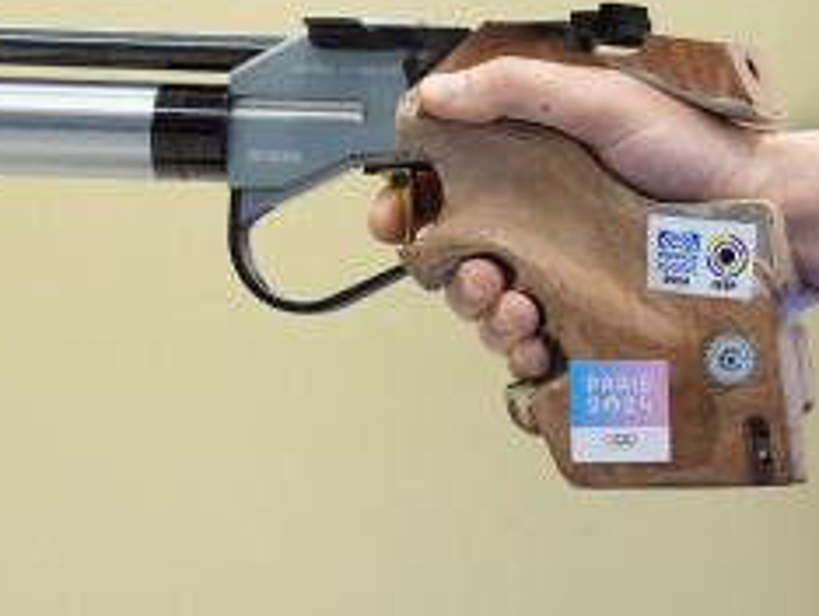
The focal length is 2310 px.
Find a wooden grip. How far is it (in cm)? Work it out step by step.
Location: (628, 288)
Edges: (446, 61), (778, 481)
Size in the image = sqrt((778 - 446)**2 + (481 - 61)**2) = 535 px
Real size ~ 17.0 cm
Distance from the camera = focal length * real size / size in the image = 2310 * 17.0 / 535 = 73.4 cm
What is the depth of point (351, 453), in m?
0.98
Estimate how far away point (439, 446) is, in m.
0.98
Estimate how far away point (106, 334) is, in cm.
98.7
